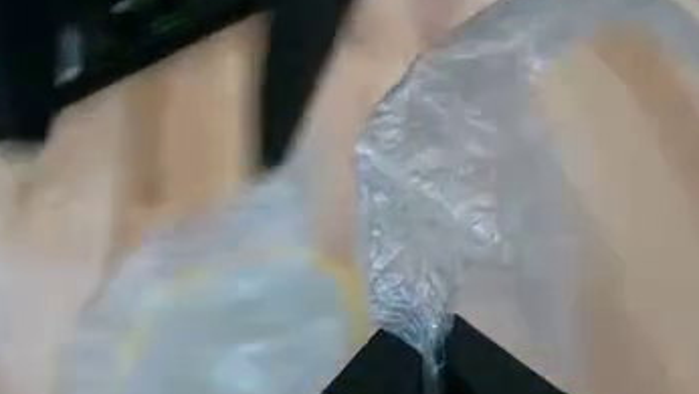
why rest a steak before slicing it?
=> Resting lets the juices settle and redistribute, so less runs out when you cut it.
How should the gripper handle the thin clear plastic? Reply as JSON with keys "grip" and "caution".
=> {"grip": "pinch a gathered fold firmly between the fingertips", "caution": "move slowly so it doesn't tear, slip or snag"}
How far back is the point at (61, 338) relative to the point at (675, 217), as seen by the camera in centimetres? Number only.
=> 11.5
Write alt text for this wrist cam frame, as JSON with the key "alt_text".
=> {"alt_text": "Blurry close-up of black gripper fingers at a crinkled transparent plastic sheet or bag, above a light wood-toned surface."}
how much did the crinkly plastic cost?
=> I can't tell its price from a photo.
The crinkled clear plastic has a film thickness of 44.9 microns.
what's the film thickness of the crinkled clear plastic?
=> It's 44.9 microns.
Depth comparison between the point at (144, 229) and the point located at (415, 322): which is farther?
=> point at (144, 229)
